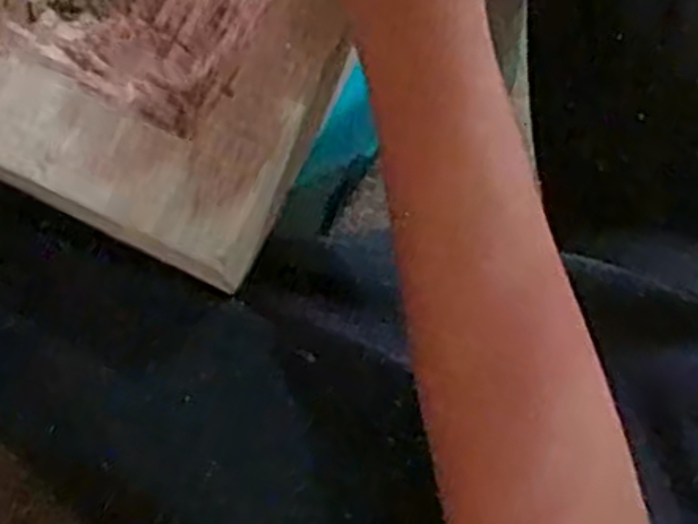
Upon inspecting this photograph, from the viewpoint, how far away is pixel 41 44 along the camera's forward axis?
0.32 meters

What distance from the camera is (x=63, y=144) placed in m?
0.30

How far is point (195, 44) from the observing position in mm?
337

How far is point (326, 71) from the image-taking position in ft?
1.01

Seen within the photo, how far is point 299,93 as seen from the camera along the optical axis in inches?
12.03

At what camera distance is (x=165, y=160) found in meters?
0.30

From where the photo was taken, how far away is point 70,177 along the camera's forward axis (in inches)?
11.63

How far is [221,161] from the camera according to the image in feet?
0.98

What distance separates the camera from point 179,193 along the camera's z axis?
0.30m
